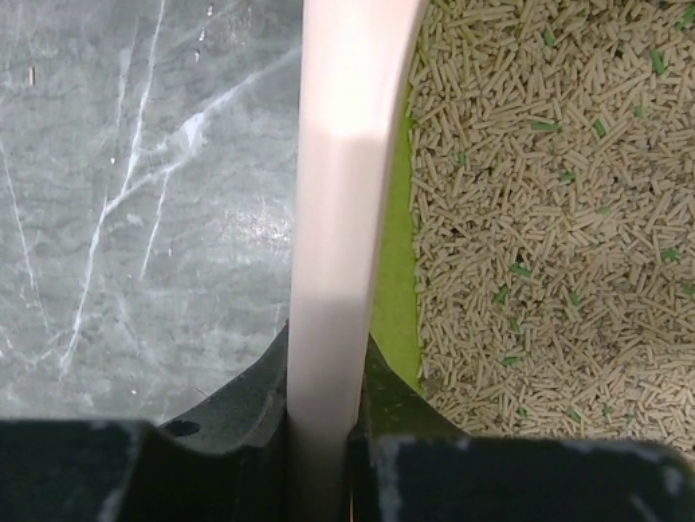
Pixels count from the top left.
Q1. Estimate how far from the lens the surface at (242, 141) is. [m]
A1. 0.230 m

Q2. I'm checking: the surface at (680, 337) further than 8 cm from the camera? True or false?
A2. True

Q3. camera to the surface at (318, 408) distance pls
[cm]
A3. 8.7 cm

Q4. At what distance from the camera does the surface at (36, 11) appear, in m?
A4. 0.241 m

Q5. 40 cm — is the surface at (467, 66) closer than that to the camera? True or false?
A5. True

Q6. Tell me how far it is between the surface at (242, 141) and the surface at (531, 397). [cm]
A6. 16.2 cm

